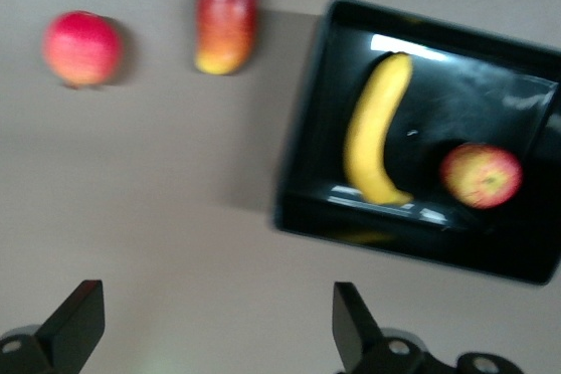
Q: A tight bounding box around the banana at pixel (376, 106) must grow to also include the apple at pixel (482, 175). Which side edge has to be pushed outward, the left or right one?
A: right
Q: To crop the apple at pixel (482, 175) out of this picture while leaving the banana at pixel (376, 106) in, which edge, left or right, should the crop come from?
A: right
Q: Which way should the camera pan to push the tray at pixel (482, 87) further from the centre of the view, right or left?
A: left
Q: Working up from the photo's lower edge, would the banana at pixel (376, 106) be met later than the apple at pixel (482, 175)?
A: yes
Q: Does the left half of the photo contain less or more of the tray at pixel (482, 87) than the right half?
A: less
